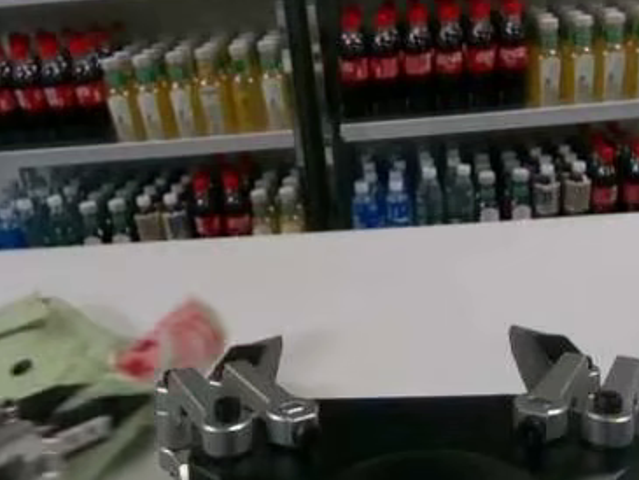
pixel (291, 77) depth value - 1.19 metres
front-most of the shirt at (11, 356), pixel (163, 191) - the shirt at (11, 356)
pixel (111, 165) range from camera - 1.66 metres
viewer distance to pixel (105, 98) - 1.38 metres
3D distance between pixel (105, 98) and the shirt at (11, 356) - 1.05 metres
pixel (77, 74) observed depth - 1.36 metres
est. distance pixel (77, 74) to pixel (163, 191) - 0.34 metres
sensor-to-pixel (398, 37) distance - 1.25 metres
